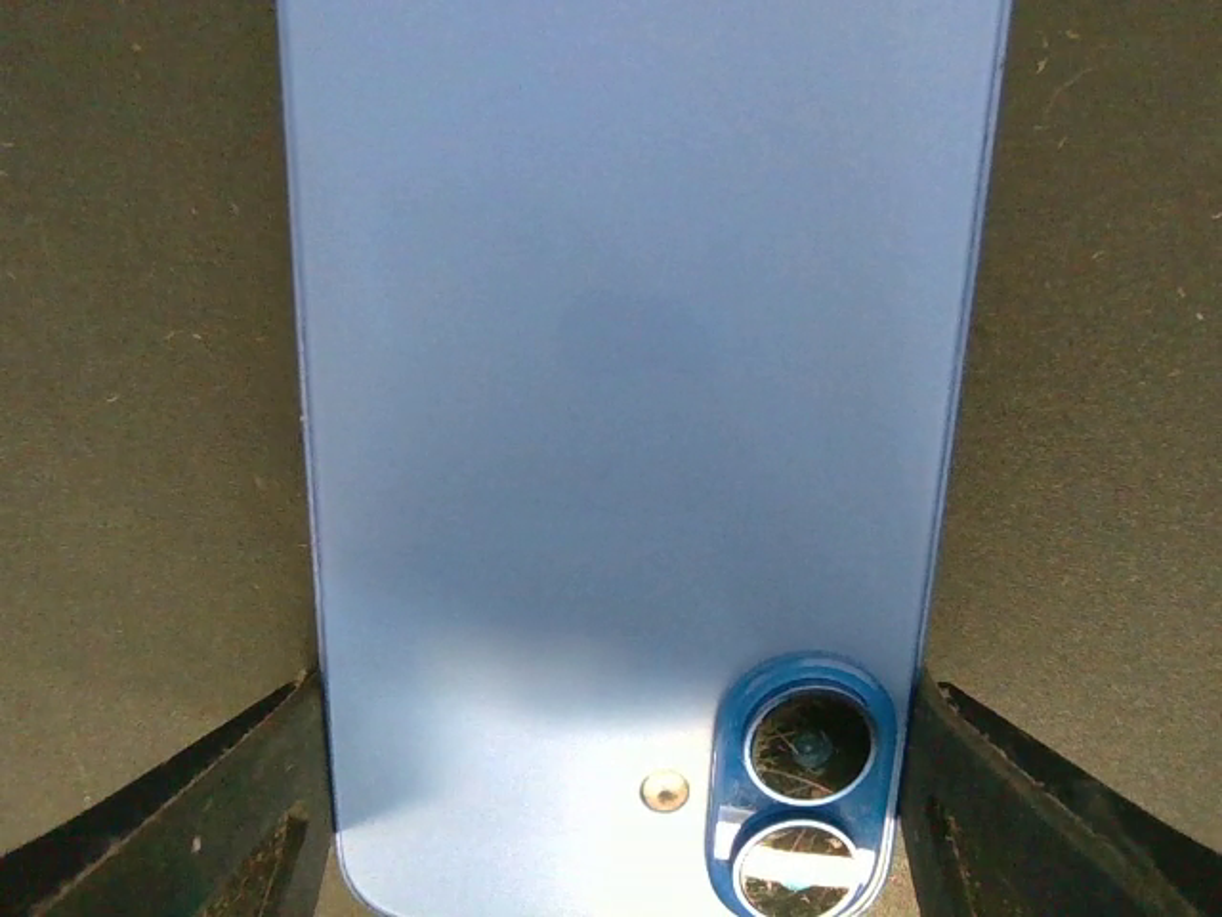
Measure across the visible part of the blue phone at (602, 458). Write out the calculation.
Actual size: about 7.0 cm
Opposite edges: (306, 458), (949, 458)
Apparent size = 949 - 306 = 643 px
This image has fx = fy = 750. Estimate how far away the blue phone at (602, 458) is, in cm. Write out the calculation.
Distance = focal length * actual size / apparent size = 750 * 7.0 / 643 = 8.2 cm
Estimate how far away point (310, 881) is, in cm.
8.3
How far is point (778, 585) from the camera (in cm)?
8.4
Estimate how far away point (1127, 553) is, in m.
0.093
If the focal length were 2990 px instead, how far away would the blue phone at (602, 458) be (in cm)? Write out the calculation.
Distance = focal length * actual size / apparent size = 2990 * 7.0 / 643 = 32.6 cm
